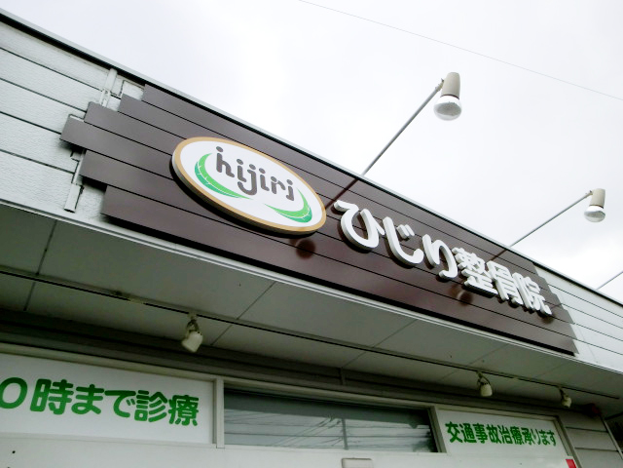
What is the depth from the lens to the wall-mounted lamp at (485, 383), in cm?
319.7
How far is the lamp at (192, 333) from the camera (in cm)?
203.1
